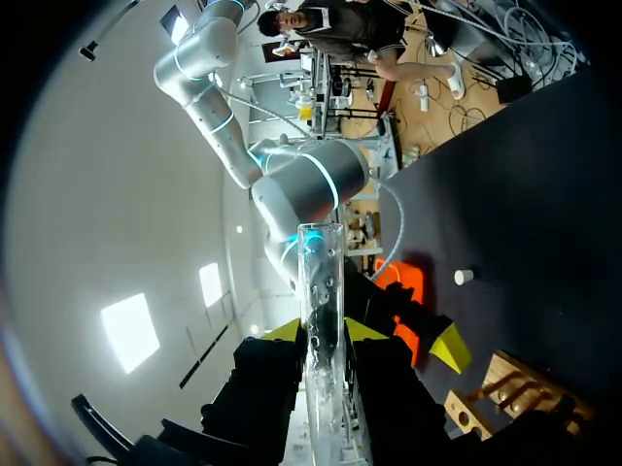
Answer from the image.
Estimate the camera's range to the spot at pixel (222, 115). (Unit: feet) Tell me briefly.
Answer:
Approximately 1.3 feet.
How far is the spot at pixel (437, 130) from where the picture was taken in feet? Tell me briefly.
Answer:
The depth is 3.9 feet.
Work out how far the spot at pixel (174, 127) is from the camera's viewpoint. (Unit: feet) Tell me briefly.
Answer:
Roughly 6.1 feet.
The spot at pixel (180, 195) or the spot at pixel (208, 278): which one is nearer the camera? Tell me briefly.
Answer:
Looks like the spot at pixel (180, 195).
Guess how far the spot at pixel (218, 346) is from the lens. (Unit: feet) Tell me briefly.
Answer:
Roughly 8.9 feet.
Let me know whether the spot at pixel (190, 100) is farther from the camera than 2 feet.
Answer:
no
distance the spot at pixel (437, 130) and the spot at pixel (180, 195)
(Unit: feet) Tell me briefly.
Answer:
About 9.6 feet, straight-line.
